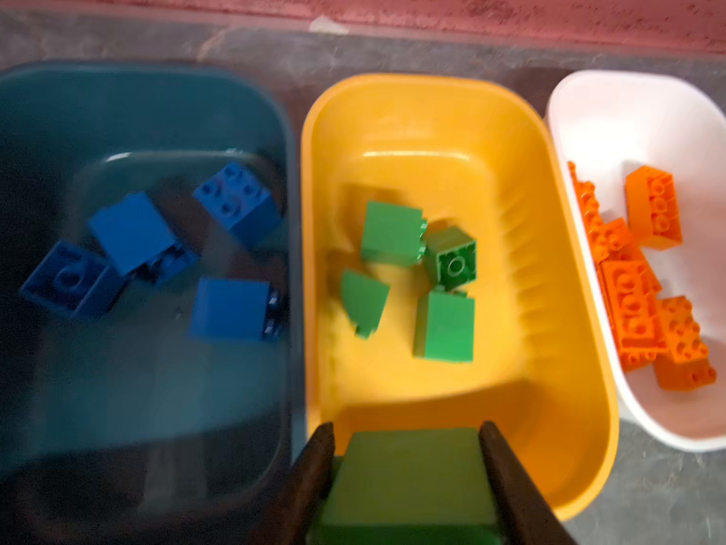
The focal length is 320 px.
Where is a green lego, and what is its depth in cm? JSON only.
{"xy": [394, 223], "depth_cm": 21.3}
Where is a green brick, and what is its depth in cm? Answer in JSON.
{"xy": [410, 494], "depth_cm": 6.8}
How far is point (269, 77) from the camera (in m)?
0.266
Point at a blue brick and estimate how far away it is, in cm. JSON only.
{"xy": [74, 284], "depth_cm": 18.2}
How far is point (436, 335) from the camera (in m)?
0.198
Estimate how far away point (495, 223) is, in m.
0.262
